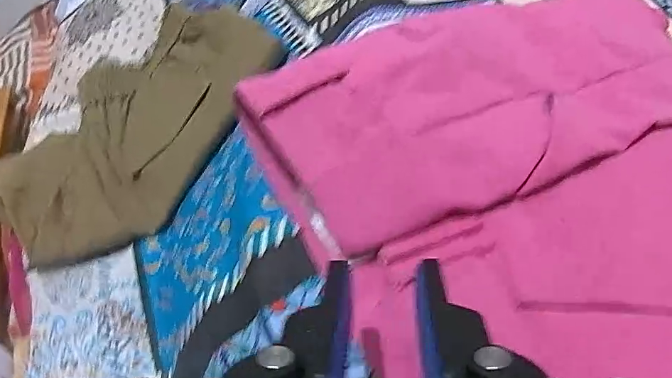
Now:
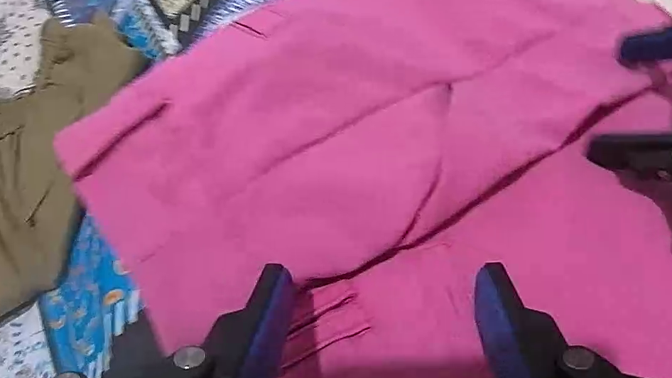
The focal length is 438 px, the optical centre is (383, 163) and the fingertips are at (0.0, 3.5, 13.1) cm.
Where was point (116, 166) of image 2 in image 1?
[302, 111]
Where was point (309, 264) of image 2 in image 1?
[452, 199]
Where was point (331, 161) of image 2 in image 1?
[468, 133]
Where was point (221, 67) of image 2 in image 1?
[386, 54]
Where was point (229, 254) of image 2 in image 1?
[396, 184]
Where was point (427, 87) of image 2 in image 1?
[536, 93]
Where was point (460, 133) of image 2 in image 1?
[560, 127]
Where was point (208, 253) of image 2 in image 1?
[376, 182]
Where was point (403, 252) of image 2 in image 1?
[518, 200]
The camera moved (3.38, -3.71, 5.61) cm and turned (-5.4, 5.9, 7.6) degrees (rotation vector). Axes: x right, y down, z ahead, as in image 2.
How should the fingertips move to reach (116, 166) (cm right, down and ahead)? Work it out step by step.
Same point in image 1: (302, 111)
Lens distortion: too large to triangulate
Estimated depth ≈ 14.2 cm
Right of the camera ≈ -10.0 cm
Down from the camera ≈ 0.1 cm
From the fingertips = (right, down, depth) - fingertips = (-10.0, 0.1, 14.2) - (0.0, 3.5, 13.1) = (-10.0, -3.4, 1.1) cm
Would closing now pinch that exact spot? no
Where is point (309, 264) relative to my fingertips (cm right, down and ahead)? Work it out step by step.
Same point in image 1: (452, 199)
Lens distortion: small
Without the rotation = (452, 199) rotated by (5.4, -5.9, -7.6) degrees = (408, 151)
Parallax in y = 151 - 264 = -113 px
Pixels from centre = 151 - 163 = -12 px
Depth = (focal length * move down - pixels from centre * move ahead) / parallax = (438 * (-3.71) - (-12) * 5.61) / (-113) = (-1624.98 - (-67.32)) / (-113) = -1557.66 / (-113) = 13.8 cm
Right of the camera ≈ -2.4 cm
Down from the camera ≈ 3.3 cm
From the fingertips = (right, down, depth) - fingertips = (-2.4, 3.3, 13.8) - (0.0, 3.5, 13.1) = (-2.4, -0.2, 0.7) cm
Would closing now pinch that exact spot? maybe
